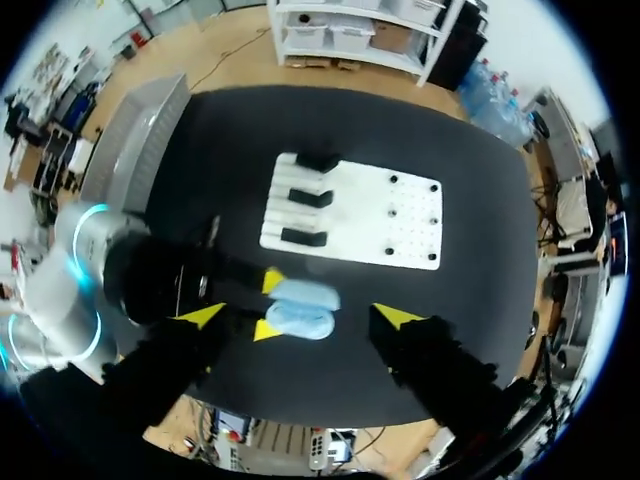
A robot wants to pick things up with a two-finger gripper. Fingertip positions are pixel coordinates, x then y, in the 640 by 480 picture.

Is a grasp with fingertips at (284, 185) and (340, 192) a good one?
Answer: No

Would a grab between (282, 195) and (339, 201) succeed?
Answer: Yes

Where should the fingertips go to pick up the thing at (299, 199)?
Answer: [[308, 214], [312, 189]]

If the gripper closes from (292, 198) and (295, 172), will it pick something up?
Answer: No

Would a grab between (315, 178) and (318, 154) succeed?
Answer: Yes

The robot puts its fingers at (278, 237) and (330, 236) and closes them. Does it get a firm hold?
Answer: Yes

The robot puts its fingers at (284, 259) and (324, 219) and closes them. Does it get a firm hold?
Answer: No

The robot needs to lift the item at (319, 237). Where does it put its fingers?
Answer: [[279, 235], [330, 243]]

